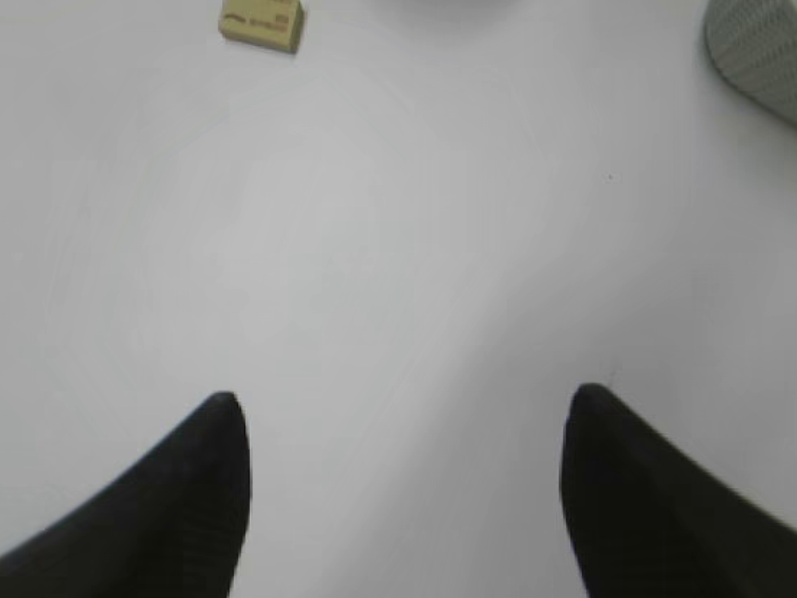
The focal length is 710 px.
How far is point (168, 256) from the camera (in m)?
0.31
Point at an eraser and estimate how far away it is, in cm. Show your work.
Location: (259, 18)
Edge pixels: (223, 9), (300, 27)
Size in pixels = sqrt((300 - 223)^2 + (27 - 9)^2) = 79 px
True size: about 3.3 cm
Distance = focal length * true size / size in pixels = 710 * 3.3 / 79 = 29.7 cm
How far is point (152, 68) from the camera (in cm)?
31.2
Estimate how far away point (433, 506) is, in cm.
31.6
